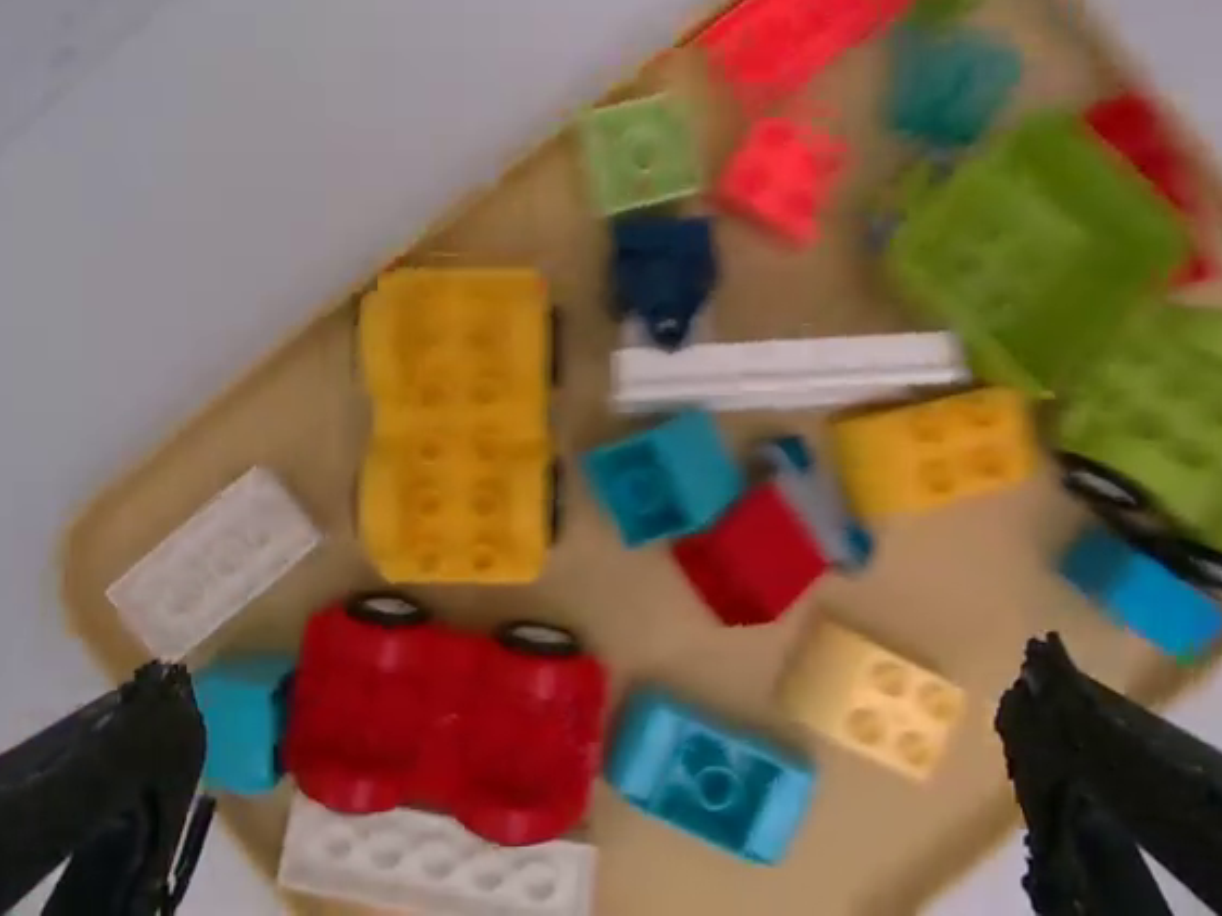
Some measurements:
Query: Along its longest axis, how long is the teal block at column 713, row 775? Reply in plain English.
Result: At full length, the teal block at column 713, row 775 measures close to 64 millimeters.
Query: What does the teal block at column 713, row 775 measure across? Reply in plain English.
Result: The span of the teal block at column 713, row 775 from edge to edge is 36 millimeters.
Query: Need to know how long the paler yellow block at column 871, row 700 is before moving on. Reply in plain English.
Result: Lengthwise, the paler yellow block at column 871, row 700 comes in at around 53 millimeters.
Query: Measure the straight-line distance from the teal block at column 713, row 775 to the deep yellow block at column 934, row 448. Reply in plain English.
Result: The straight-line distance between the teal block at column 713, row 775 and the deep yellow block at column 934, row 448 is 124 millimeters.
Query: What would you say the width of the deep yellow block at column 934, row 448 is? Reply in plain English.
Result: The deep yellow block at column 934, row 448 is approximately 33 millimeters in width.
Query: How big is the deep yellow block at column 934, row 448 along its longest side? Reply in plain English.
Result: Lengthwise, the deep yellow block at column 934, row 448 comes in at around 62 millimeters.
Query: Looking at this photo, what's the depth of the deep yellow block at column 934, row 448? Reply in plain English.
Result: Looking through the camera, the deep yellow block at column 934, row 448 is about 267 millimeters away.
